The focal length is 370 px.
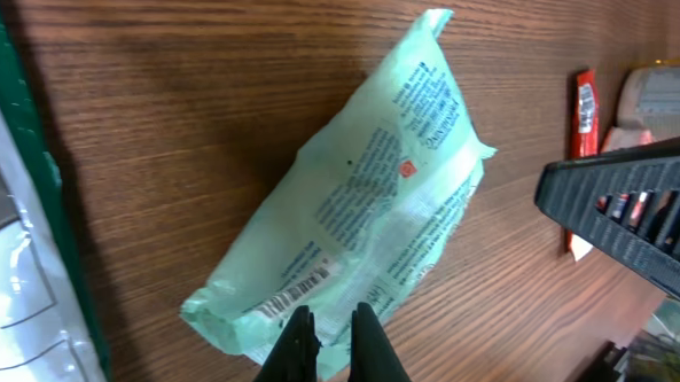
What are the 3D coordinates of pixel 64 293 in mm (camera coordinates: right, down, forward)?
(-66, 24, 87)

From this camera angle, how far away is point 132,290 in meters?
0.109

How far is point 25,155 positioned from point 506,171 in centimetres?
22.2

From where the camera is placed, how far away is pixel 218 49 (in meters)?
0.111

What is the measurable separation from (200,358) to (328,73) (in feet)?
0.361

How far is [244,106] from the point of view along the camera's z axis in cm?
11.9

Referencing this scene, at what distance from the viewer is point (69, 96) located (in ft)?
0.301

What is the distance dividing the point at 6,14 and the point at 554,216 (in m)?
0.156

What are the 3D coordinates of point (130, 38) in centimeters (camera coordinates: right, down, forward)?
(-5.5, -4.0, 9.7)

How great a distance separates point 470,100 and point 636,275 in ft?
1.415

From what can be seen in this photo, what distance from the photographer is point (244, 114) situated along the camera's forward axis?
0.120m

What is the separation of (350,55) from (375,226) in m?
0.066

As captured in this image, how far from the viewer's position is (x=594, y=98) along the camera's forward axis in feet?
0.856

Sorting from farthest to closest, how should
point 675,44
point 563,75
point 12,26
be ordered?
1. point 675,44
2. point 563,75
3. point 12,26

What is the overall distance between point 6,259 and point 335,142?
85mm

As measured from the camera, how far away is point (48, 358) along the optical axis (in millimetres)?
85

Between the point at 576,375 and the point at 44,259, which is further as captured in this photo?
the point at 576,375

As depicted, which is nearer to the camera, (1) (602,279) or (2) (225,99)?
(2) (225,99)

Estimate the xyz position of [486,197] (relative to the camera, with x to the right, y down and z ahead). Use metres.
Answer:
(0.085, 0.004, 0.216)

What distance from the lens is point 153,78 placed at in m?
0.102

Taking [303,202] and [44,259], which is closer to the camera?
[44,259]

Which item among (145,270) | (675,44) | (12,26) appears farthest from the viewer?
(675,44)

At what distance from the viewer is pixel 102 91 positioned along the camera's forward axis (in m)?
0.096
